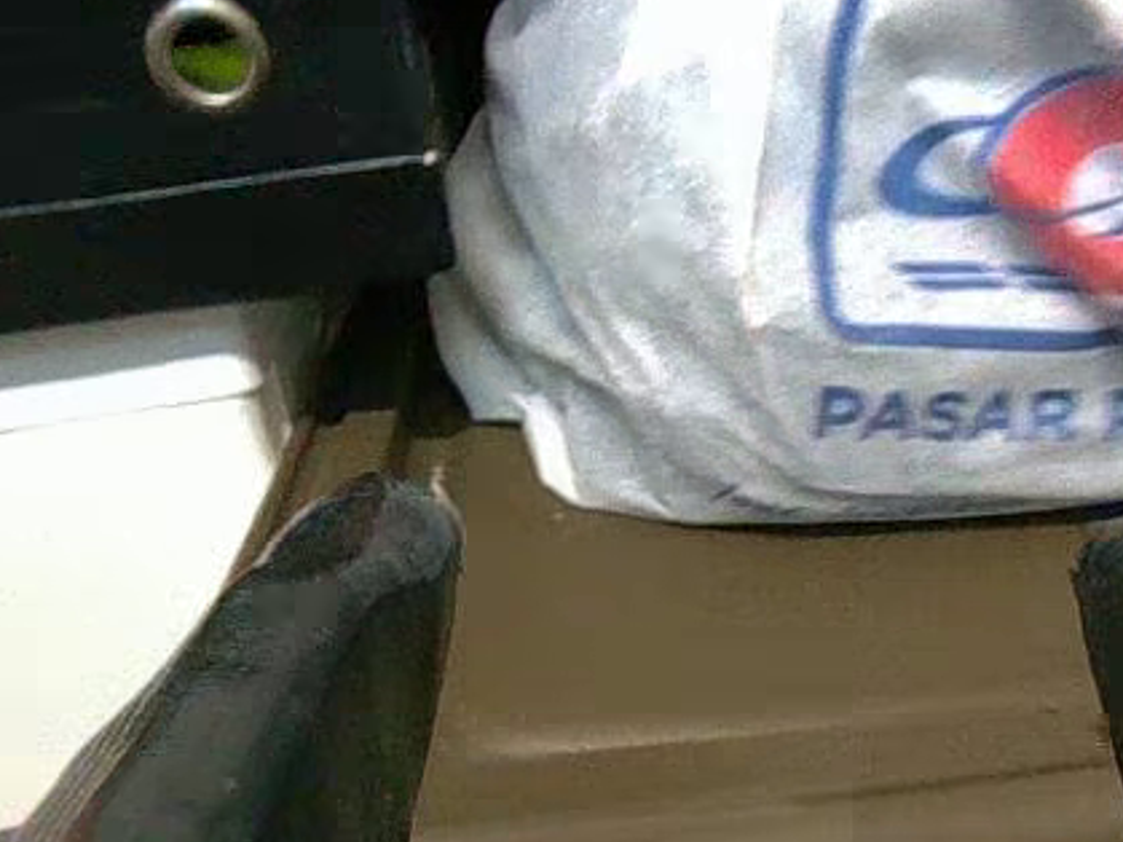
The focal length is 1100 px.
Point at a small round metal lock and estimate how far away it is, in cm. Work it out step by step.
Pixel: (194, 9)
Edge pixels: (146, 52), (269, 52)
Apparent size = 269 - 146 = 123 px
Actual size: about 2.7 cm
Depth = focal length * actual size / apparent size = 1100 * 2.7 / 123 = 24.1 cm
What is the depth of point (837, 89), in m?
0.267
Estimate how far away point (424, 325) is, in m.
0.394
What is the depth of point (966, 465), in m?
0.290
